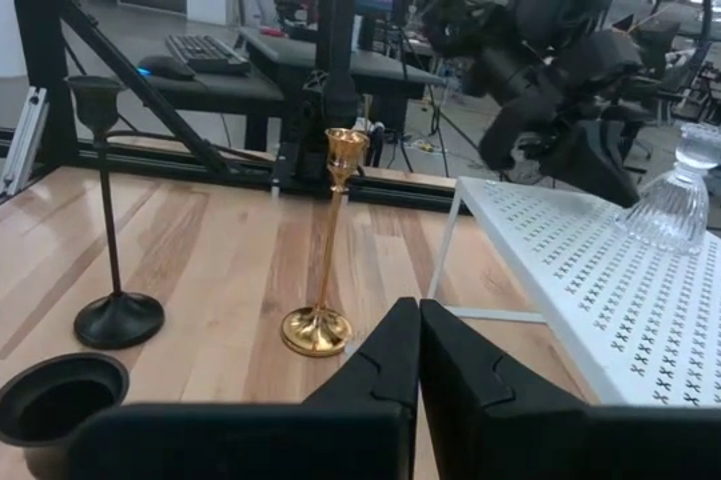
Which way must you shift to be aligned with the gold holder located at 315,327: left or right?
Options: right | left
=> left
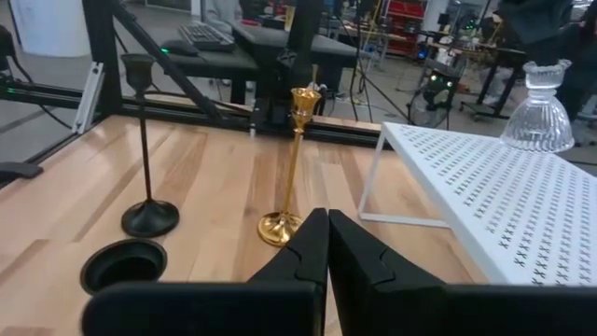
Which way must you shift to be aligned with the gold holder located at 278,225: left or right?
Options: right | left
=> left
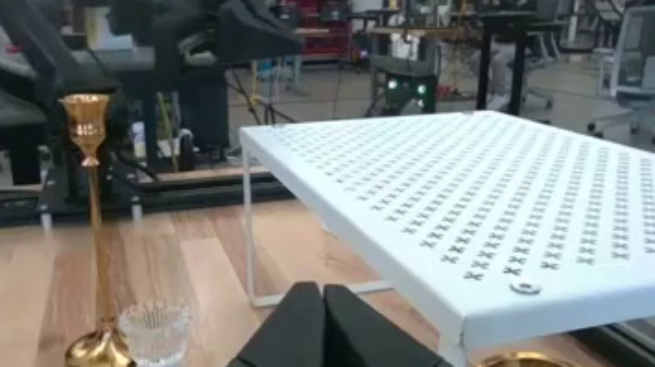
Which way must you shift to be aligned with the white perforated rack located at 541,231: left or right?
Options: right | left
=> right
